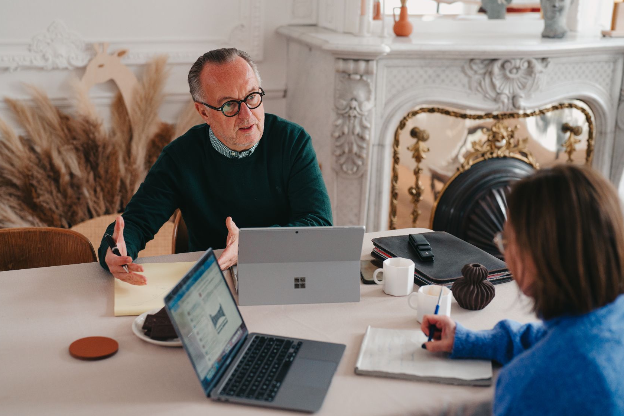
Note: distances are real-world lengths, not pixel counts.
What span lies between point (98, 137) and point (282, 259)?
1.81 meters

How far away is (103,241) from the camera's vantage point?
163 cm

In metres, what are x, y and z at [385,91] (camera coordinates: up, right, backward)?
(0.53, 0.33, -2.93)

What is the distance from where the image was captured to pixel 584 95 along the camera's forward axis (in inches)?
126

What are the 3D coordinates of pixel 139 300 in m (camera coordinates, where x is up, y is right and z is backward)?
(-0.21, -0.40, -1.47)

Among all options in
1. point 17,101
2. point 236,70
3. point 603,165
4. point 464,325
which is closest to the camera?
point 464,325

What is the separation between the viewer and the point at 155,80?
3027mm

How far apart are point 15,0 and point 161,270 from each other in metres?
1.87

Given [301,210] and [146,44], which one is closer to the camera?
[301,210]

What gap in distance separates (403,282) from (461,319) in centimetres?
17

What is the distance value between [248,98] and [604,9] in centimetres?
258

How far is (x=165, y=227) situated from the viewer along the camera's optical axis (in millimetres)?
3032

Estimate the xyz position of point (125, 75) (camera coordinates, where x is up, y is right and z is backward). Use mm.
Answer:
(631, -892, -3034)

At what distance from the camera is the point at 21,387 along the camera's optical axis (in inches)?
45.1

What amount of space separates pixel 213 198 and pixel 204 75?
388mm

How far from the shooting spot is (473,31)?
3.33m

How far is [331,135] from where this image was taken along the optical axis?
9.57ft

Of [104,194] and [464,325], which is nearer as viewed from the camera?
[464,325]

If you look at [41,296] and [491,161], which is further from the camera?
[491,161]

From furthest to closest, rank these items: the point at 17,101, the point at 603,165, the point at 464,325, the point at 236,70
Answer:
the point at 603,165
the point at 17,101
the point at 236,70
the point at 464,325

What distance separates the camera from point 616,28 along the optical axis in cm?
324

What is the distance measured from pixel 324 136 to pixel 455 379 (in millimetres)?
1935

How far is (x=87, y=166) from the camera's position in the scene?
9.82 feet
